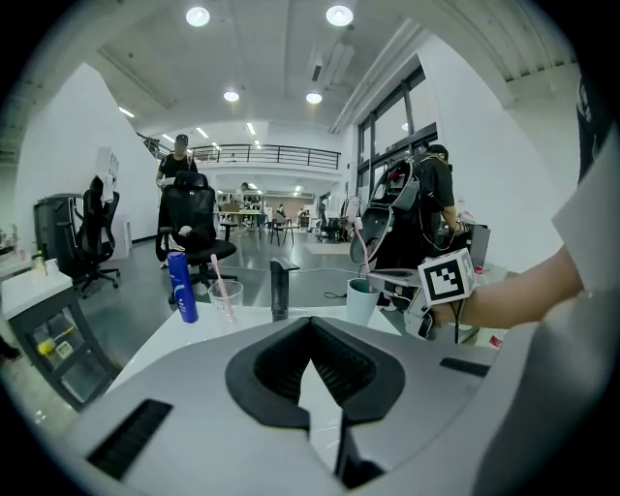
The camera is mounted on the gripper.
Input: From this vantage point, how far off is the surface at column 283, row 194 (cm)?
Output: Along the camera's viewing axis, the surface at column 283, row 194 is 691 cm out.
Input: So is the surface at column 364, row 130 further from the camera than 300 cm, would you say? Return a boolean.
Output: True
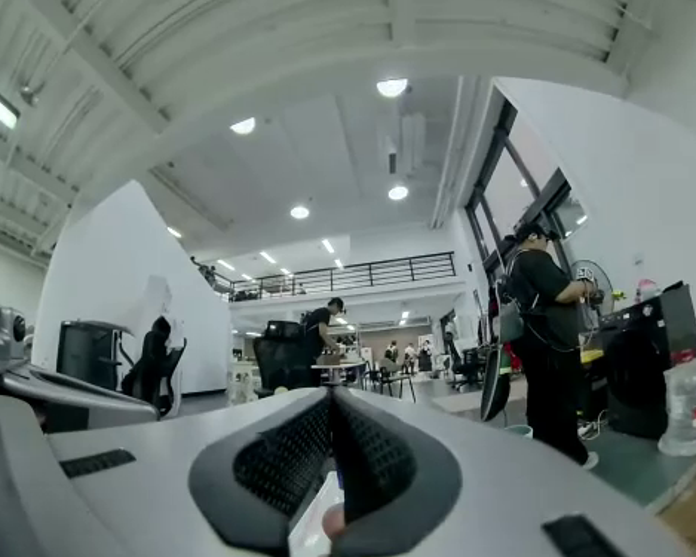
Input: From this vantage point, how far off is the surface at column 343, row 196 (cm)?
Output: Along the camera's viewing axis, the surface at column 343, row 196 is 689 cm out.
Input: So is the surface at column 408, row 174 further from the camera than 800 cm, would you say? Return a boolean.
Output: False
